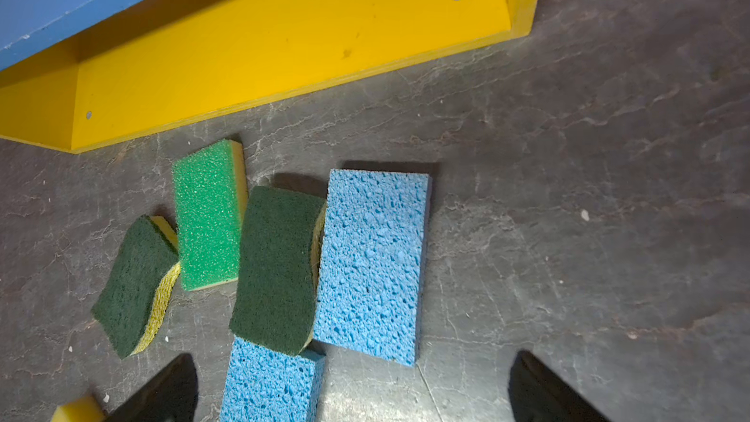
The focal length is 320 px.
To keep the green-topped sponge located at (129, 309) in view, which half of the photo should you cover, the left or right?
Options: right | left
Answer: right
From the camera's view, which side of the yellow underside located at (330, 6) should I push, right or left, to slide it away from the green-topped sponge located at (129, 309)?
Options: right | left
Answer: left
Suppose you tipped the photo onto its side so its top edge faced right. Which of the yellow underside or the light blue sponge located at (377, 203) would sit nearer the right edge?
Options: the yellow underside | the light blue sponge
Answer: the yellow underside
